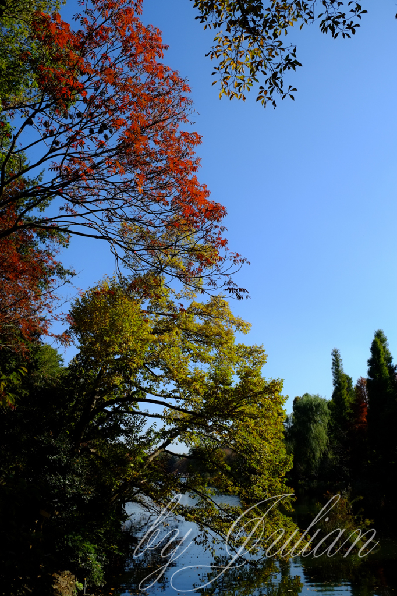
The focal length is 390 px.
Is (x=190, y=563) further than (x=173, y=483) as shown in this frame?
Yes

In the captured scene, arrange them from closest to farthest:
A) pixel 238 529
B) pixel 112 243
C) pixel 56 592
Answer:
pixel 112 243
pixel 56 592
pixel 238 529

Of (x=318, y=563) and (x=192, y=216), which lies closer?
(x=192, y=216)

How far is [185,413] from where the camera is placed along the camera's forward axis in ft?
34.5

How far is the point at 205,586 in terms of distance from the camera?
384 inches

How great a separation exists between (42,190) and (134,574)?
446 inches

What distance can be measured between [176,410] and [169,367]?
116 centimetres

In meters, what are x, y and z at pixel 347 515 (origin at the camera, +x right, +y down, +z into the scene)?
(5.18, 7.55, 13.40)

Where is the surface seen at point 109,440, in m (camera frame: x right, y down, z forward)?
(-2.80, 4.51, 12.18)

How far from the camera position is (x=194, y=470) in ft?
34.3

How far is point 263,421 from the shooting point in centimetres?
934

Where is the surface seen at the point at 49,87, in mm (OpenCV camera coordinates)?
(-1987, -2819, 5156)

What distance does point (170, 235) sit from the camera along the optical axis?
5633 mm

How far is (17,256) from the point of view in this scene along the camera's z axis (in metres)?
9.67

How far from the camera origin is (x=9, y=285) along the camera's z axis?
9398 millimetres

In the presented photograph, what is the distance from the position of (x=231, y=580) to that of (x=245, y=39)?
38.7ft

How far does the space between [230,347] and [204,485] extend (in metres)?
3.66

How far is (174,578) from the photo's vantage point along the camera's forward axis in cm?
1081

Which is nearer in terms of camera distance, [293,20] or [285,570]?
[293,20]

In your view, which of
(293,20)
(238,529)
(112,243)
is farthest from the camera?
(238,529)

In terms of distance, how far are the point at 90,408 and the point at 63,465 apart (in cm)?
190

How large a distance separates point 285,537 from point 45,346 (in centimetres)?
858

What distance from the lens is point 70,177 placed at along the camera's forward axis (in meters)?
5.07
